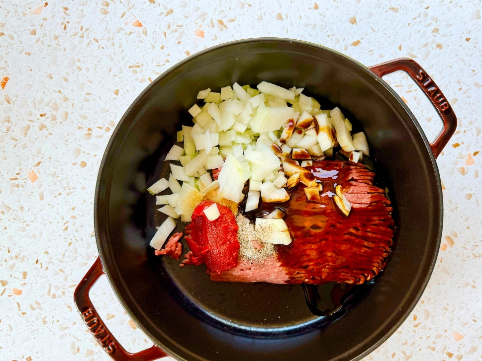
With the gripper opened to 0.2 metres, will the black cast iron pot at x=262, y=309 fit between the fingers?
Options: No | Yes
No
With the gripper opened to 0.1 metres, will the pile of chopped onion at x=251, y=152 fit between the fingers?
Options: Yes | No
No
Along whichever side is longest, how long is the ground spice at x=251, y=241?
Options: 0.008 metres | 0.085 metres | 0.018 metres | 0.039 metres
0.039 metres
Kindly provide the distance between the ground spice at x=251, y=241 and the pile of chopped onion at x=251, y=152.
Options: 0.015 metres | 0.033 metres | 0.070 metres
0.070 metres
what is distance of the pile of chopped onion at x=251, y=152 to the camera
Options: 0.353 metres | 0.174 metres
0.353 metres
